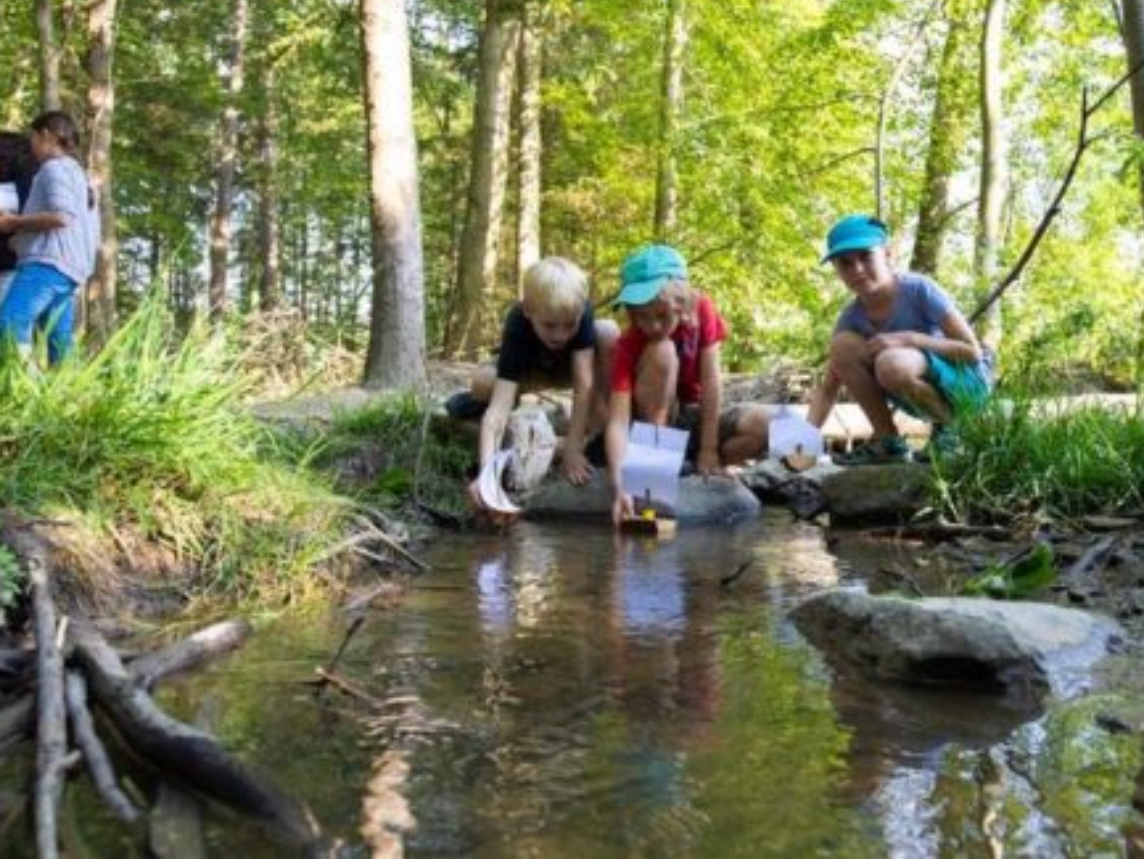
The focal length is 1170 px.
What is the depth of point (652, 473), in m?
5.145
